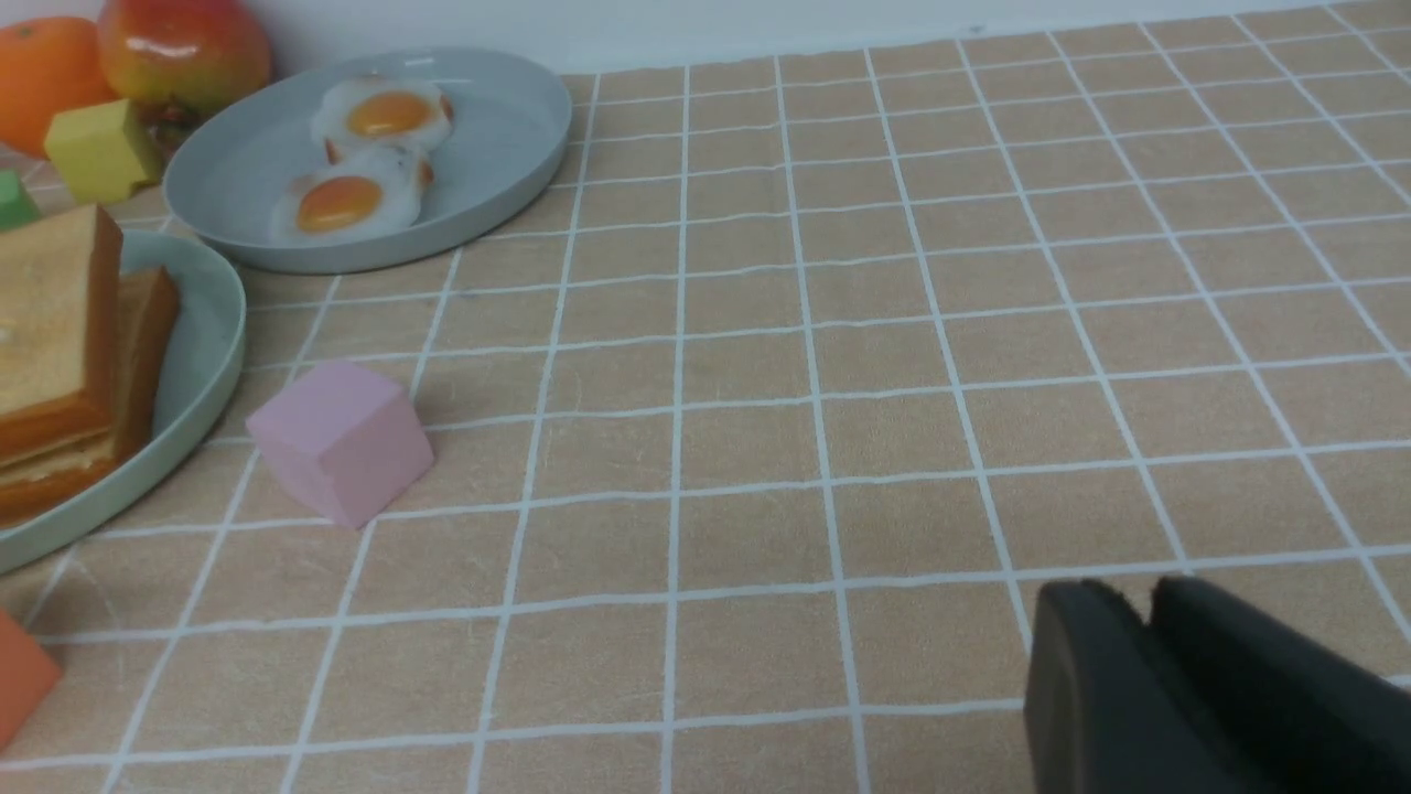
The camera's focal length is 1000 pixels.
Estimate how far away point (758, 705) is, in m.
0.259
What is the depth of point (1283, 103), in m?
0.457
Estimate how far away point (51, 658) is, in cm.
27.9
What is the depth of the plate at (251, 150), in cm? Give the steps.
Actual span ≈ 18.1 cm
Edge pixels: (173, 212), (571, 113)
Apparent span = sqrt((571 - 173)^2 + (212 - 113)^2) = 410 px
Distance from the camera = focal length * actual span / apparent span = 1000 * 18.1 / 410 = 44.1 cm
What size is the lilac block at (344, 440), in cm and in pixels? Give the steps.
Actual span ≈ 5.1 cm
Edge pixels: (283, 487), (406, 395)
Apparent span = sqrt((406 - 283)^2 + (487 - 395)^2) = 154 px
